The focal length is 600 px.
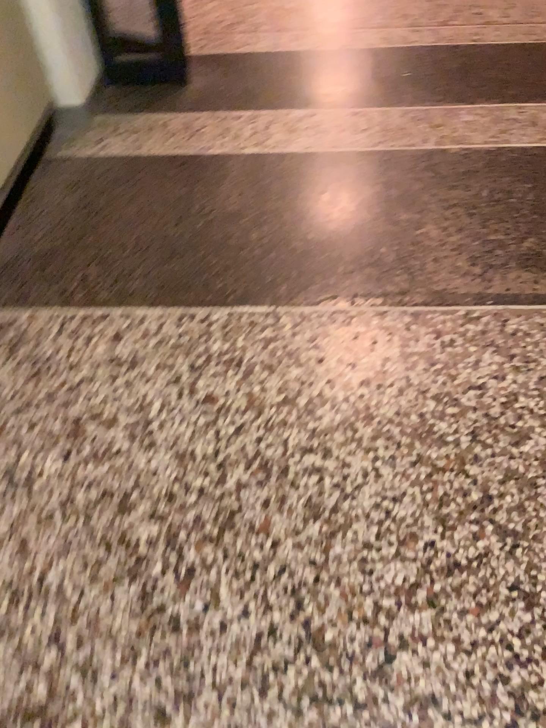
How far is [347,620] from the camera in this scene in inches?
43.6

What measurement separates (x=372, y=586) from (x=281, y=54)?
232 cm

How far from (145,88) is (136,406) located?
1583mm

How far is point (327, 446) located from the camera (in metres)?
1.35

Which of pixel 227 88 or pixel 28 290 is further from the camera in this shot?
pixel 227 88

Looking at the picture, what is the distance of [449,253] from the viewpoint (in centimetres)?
172

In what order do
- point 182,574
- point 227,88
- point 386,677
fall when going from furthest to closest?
1. point 227,88
2. point 182,574
3. point 386,677

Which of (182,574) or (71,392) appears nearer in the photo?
(182,574)

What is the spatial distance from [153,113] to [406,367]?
4.95 ft

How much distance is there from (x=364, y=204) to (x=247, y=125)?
0.65m

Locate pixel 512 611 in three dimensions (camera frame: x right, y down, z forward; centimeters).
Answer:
(44, 47, 110)

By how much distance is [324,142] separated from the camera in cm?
215

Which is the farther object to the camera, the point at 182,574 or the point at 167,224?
the point at 167,224

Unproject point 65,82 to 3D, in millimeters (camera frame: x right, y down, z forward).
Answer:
(-743, -986, 2174)

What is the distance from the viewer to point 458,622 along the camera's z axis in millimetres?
1095

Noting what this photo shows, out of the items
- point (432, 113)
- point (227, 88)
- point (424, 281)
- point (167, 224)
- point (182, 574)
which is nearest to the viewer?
point (182, 574)

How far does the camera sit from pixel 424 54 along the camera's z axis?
2564 millimetres

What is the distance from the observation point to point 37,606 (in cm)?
116

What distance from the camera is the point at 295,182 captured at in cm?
199

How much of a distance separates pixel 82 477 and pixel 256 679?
22.1 inches

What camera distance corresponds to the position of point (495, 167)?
200 centimetres

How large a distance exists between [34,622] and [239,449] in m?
0.52

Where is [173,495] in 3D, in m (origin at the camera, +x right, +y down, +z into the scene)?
(-0.21, 0.30, 1.29)
